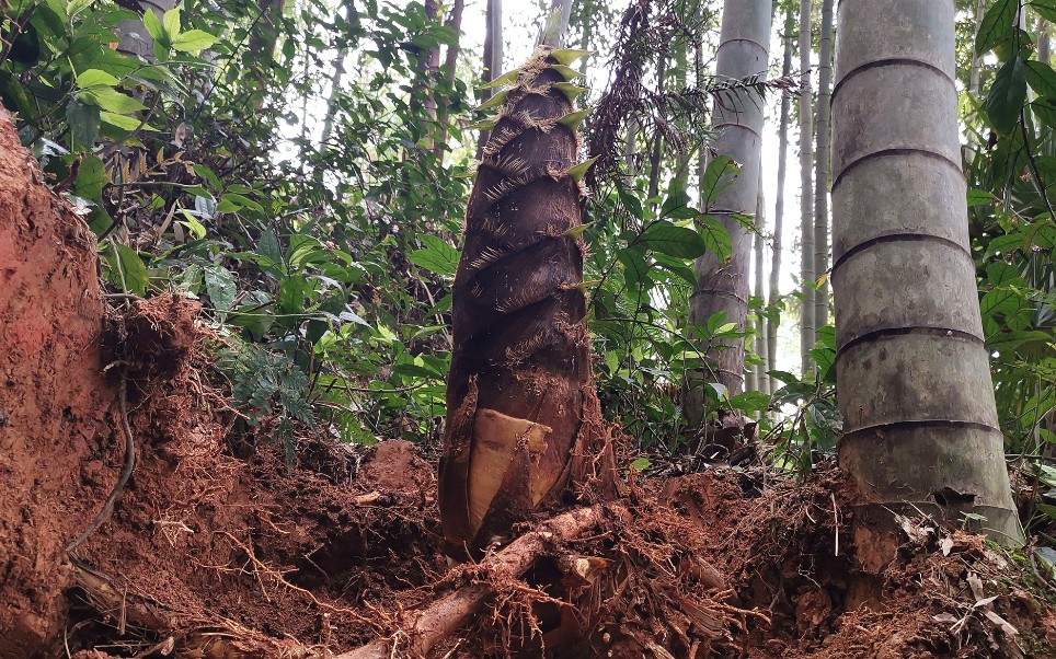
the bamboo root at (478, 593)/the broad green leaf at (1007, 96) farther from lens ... The broad green leaf
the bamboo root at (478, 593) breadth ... 2.5 centimeters
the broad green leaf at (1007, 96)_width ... 3.8 centimeters
